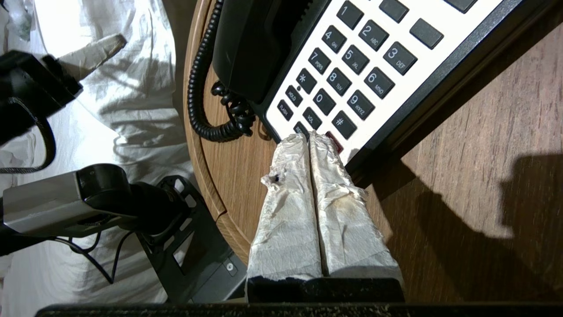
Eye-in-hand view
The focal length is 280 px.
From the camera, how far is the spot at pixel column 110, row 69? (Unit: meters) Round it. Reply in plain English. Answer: The distance between the lens and the spot at pixel column 110, row 69 is 0.45 m.
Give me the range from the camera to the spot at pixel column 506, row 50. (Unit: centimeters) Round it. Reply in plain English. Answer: Measured from the camera, the spot at pixel column 506, row 50 is 14 cm away.
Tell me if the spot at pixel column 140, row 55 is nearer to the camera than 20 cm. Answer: no
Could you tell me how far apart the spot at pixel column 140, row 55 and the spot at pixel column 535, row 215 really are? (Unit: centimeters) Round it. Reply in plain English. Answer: The 3D distance between the spot at pixel column 140, row 55 and the spot at pixel column 535, row 215 comes to 50 cm.
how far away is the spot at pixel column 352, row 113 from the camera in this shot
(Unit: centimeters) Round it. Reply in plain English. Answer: The distance from the camera to the spot at pixel column 352, row 113 is 16 cm.
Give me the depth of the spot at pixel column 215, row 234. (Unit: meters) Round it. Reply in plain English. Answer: Looking through the camera, the spot at pixel column 215, row 234 is about 0.49 m away.
